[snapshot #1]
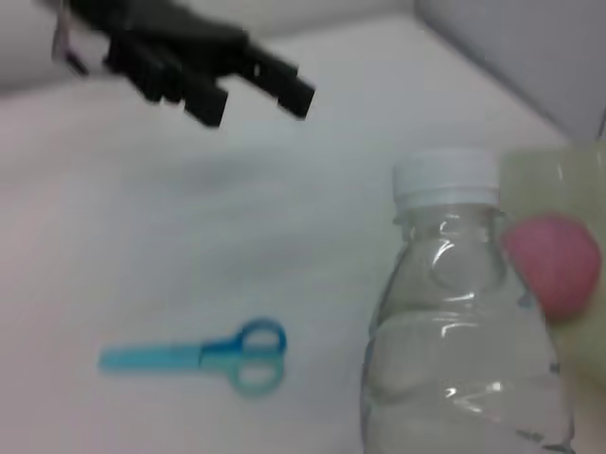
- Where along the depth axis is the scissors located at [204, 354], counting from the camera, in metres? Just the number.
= 0.373
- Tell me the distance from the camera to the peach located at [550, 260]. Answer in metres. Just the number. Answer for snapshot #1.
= 0.349
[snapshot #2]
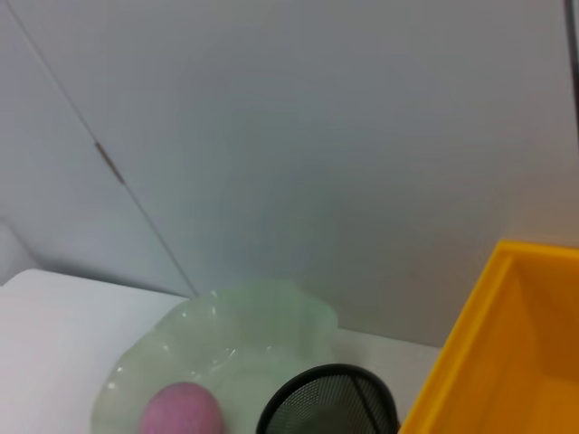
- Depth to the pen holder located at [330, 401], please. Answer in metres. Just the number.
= 0.346
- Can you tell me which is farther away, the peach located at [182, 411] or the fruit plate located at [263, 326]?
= fruit plate
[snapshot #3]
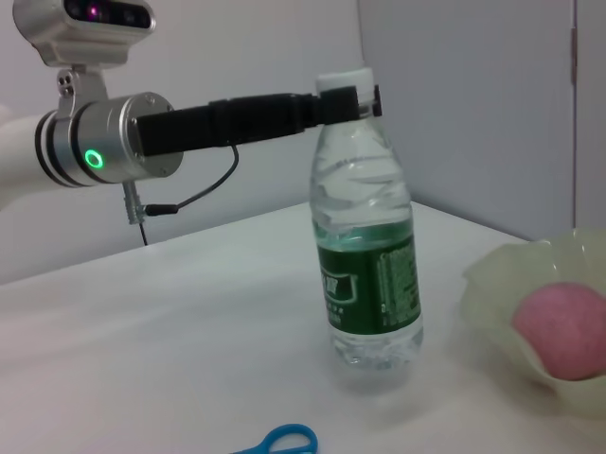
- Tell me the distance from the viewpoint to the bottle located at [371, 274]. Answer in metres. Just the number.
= 0.335
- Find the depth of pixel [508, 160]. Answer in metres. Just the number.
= 0.605
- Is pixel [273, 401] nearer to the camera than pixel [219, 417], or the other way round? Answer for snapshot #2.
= pixel [273, 401]
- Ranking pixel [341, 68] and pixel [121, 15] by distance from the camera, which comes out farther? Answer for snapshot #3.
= pixel [341, 68]
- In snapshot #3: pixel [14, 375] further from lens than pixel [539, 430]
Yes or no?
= Yes.
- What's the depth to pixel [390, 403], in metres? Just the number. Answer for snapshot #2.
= 0.297
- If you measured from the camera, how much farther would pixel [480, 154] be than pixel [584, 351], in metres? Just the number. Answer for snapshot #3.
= 0.300
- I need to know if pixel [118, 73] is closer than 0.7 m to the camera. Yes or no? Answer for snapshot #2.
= Yes.
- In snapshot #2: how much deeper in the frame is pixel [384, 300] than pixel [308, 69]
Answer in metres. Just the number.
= 0.113
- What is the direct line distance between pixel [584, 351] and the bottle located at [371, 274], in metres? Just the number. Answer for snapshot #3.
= 0.138
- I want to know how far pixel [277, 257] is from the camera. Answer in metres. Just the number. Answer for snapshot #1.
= 0.447
